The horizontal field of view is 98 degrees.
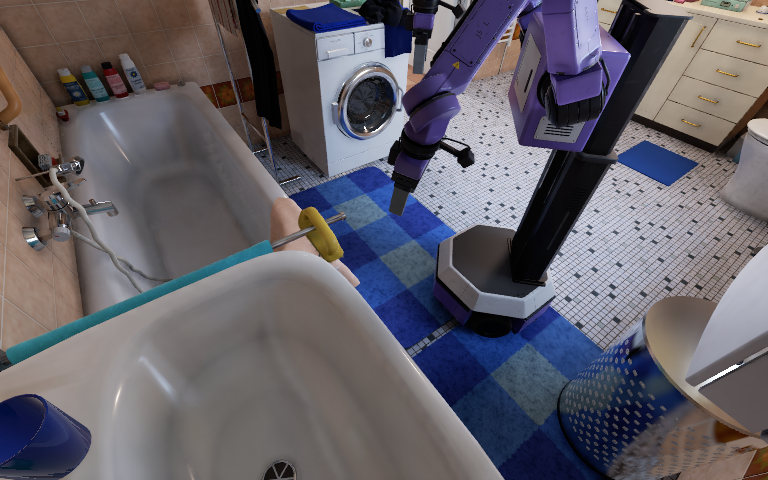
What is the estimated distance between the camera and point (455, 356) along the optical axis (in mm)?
1399

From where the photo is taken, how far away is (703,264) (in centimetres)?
181.8

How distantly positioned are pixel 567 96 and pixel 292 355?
735mm

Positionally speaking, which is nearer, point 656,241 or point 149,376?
point 149,376

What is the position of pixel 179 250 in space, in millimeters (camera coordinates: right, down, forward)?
(-972, 50, 1608)

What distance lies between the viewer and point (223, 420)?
1.797 feet

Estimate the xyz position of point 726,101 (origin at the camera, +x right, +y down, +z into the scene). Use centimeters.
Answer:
(244.4, -98.8, 241.3)

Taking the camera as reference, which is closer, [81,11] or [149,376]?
[149,376]

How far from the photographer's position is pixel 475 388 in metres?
1.312

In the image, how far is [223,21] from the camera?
1653 millimetres

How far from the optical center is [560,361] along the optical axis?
4.594 ft

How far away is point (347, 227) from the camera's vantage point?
1.908 meters

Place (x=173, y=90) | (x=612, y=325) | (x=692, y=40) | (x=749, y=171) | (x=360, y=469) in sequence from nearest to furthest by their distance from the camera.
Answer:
1. (x=360, y=469)
2. (x=612, y=325)
3. (x=173, y=90)
4. (x=749, y=171)
5. (x=692, y=40)

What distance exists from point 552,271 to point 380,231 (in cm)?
92.7

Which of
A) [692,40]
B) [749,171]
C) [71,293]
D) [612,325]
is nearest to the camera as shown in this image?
[71,293]

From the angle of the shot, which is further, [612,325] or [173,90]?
[173,90]

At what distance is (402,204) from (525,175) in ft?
6.477

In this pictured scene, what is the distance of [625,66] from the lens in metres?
0.746

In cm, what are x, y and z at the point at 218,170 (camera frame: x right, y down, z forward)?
(-93.3, -39.2, 190.6)

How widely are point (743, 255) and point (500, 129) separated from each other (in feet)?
5.578

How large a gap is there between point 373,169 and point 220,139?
0.997 metres

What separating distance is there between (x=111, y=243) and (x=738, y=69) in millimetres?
3737

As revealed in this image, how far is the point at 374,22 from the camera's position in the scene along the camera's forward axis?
1742 millimetres
